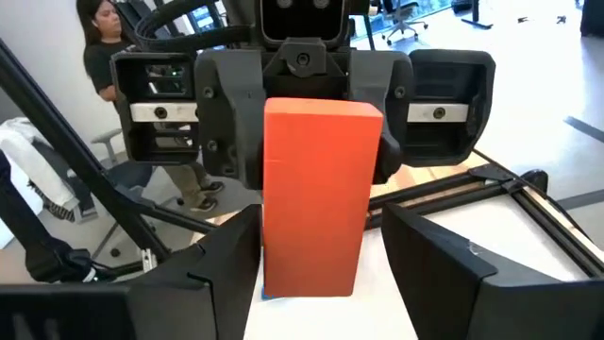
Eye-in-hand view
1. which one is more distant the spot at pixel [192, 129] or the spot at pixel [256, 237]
Farther: the spot at pixel [192, 129]
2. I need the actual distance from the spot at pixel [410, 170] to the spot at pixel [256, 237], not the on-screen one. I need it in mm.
Approximately 706 millimeters.
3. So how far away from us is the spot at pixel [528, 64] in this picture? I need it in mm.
Approximately 2882 millimeters.
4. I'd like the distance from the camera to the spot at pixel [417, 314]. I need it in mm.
I'd say 86 millimeters.
